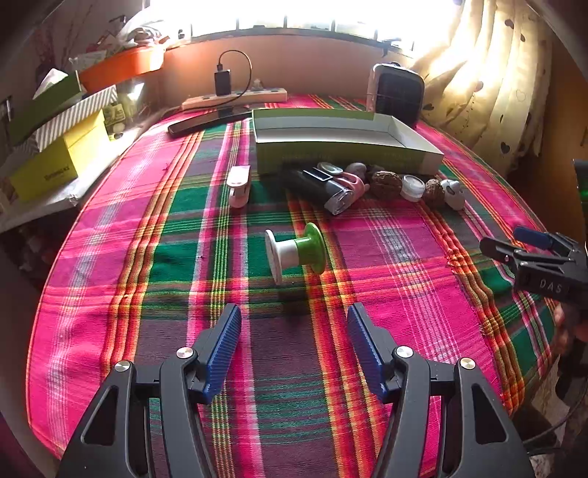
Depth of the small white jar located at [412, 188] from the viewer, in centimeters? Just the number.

20.1

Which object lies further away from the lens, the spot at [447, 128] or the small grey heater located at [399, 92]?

spot at [447, 128]

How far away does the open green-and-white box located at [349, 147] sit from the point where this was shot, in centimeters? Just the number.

21.2

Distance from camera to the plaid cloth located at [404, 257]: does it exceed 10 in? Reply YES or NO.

NO

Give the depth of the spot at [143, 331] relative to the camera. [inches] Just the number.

4.5

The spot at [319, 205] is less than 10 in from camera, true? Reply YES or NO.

YES

